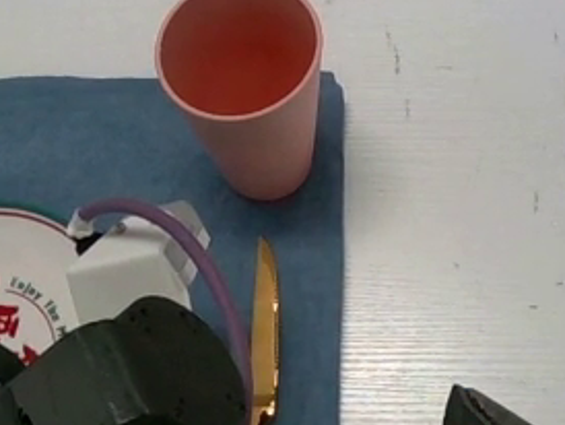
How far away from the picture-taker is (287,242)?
51.5 cm

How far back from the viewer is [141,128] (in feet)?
1.83

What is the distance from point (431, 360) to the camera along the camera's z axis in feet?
1.57

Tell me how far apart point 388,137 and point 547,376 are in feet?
0.60

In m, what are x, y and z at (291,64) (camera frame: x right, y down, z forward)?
(0.005, -0.084, 0.482)

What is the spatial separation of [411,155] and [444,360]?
13.6 centimetres

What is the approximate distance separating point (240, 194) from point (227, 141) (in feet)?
0.31

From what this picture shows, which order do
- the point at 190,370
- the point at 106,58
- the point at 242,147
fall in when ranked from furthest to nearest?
the point at 106,58 > the point at 242,147 > the point at 190,370

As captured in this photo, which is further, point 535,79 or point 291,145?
point 535,79

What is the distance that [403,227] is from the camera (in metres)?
0.51

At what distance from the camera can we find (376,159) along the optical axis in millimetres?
534

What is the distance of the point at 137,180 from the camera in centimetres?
54.3

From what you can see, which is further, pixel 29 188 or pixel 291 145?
pixel 29 188

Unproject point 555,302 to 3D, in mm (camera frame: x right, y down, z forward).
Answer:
(163, 54, 484)

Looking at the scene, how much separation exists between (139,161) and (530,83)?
0.26 m

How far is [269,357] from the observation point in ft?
1.57

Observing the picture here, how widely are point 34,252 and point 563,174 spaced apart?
34.3 cm

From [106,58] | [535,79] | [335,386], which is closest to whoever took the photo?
[335,386]

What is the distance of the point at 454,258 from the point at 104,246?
228mm

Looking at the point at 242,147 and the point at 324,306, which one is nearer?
the point at 242,147

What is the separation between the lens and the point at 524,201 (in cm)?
51.2

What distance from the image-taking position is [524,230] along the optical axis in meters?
0.50

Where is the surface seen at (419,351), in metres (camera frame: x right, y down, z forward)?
(0.082, 0.084, 0.481)
